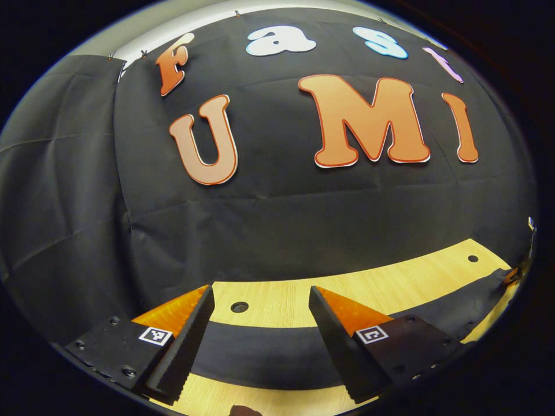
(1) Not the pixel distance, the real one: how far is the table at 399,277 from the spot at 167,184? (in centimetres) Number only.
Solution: 98.5
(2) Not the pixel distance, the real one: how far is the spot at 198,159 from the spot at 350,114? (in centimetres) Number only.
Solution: 55.2
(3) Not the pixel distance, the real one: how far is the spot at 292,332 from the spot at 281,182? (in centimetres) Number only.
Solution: 50.2
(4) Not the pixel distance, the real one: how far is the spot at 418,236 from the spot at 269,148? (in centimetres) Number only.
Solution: 63.6
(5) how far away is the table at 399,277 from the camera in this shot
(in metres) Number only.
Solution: 0.512
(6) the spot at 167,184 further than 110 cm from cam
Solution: no
